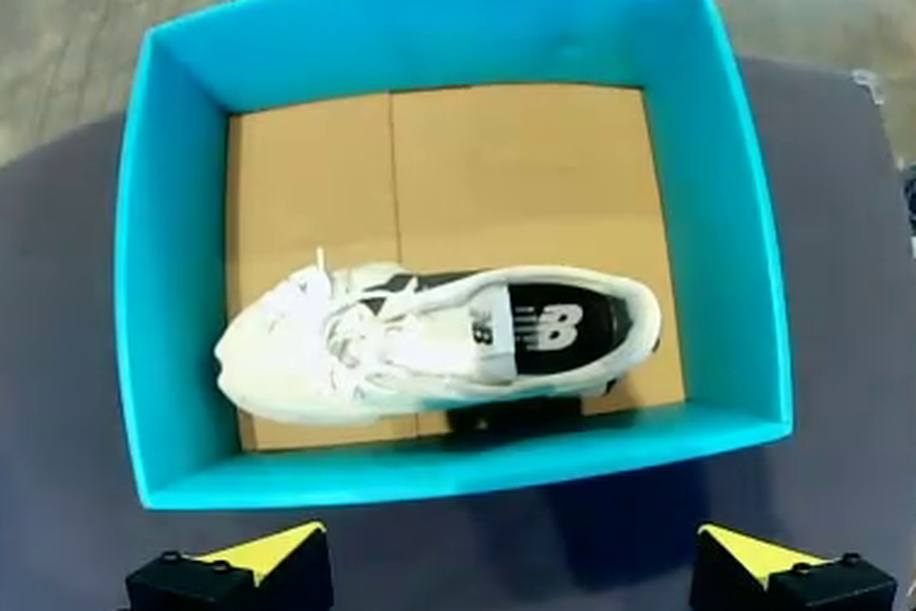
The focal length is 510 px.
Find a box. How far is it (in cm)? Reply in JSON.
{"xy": [477, 22], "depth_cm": 29.7}
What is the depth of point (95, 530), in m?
0.341
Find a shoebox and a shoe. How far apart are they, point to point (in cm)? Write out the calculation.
Shoebox: at (494, 165), depth ≈ 37.9 cm
Shoe: at (370, 341), depth ≈ 28.4 cm
Gap across the image ≈ 15.4 cm
Depth gap = 37.9 - 28.4 = 9.5 cm
Distance = √(gap across the image² + depth gap²) = √(15.4² + 9.5²) = 18.1 cm
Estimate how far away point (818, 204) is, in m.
0.414
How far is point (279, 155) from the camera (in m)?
0.360
